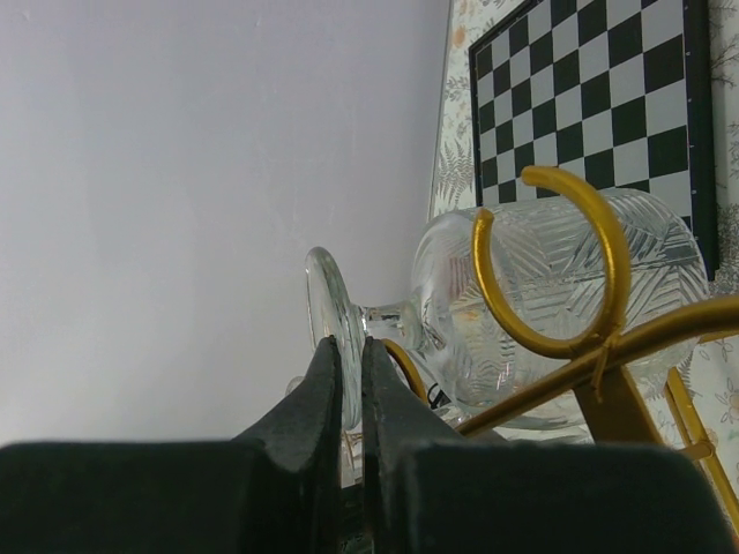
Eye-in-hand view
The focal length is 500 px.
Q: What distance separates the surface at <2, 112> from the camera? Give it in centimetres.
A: 67.3 centimetres
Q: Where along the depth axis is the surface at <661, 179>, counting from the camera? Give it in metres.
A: 0.415 metres
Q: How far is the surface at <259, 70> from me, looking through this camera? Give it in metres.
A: 0.766 metres
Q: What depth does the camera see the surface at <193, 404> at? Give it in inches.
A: 35.3 inches
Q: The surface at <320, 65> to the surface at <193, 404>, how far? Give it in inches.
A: 24.7 inches
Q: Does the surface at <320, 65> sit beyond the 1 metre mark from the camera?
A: No
